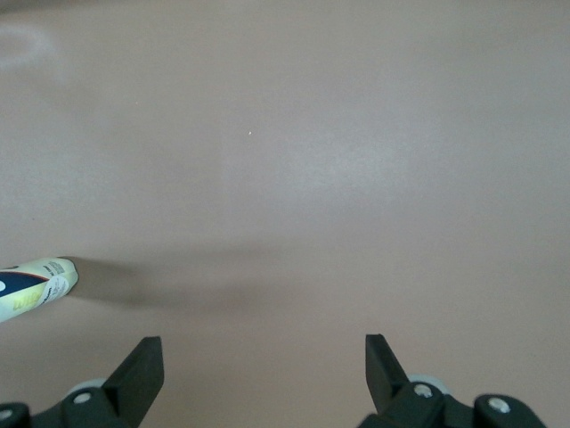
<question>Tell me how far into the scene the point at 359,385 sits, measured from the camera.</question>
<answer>63.8 centimeters</answer>
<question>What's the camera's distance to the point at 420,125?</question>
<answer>61.1 centimeters</answer>
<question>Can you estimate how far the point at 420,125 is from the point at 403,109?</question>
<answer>4.3 centimeters</answer>
